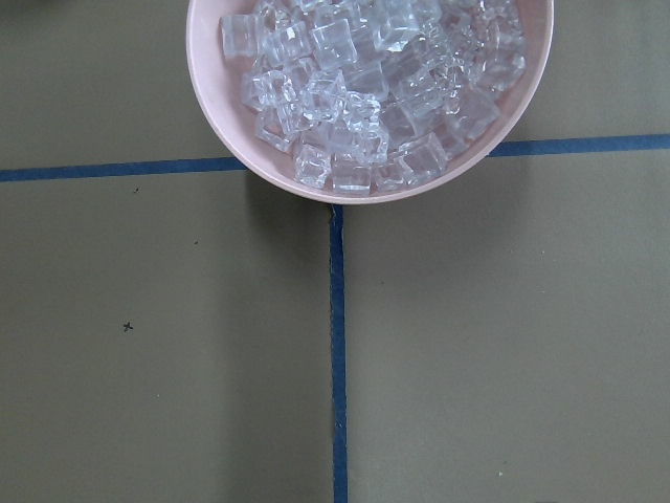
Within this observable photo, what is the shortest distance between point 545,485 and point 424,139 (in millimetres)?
252

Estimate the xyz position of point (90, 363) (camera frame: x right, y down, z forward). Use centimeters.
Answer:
(-19.6, 9.0, 38.5)

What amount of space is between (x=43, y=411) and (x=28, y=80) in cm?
27.4

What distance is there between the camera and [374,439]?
13.87 inches

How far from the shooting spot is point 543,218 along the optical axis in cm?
34.4

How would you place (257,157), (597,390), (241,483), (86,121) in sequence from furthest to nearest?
(86,121) → (241,483) → (597,390) → (257,157)

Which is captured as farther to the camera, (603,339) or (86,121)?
(86,121)

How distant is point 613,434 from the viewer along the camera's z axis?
33.1cm

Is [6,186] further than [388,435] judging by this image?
Yes

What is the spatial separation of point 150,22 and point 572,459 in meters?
0.459

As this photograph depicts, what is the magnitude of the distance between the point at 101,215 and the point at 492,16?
1.052 feet

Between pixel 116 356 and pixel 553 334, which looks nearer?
pixel 553 334

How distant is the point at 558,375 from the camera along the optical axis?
338 mm

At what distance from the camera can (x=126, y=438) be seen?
1.240 feet

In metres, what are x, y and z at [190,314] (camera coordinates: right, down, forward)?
(-0.113, 0.050, 0.376)

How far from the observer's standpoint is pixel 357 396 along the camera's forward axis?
35.5 cm

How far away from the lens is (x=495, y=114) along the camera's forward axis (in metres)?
0.290

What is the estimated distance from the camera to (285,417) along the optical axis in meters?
0.362

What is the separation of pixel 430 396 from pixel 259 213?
186 millimetres

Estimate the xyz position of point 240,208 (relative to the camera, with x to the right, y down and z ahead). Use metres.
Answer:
(-0.074, -0.032, 0.374)

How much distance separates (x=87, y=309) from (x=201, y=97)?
0.694 ft

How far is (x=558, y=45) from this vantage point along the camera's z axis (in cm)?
34.8

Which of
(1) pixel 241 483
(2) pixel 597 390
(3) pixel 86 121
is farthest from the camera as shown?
(3) pixel 86 121
